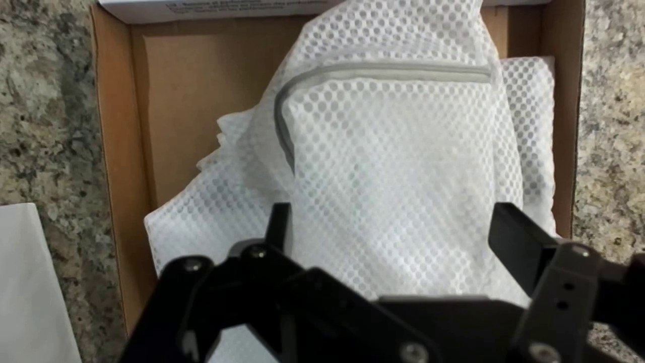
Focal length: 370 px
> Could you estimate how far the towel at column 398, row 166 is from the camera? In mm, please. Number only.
212
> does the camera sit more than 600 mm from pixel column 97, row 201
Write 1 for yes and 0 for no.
0
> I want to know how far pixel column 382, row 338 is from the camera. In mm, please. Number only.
73
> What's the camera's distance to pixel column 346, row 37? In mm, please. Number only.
212
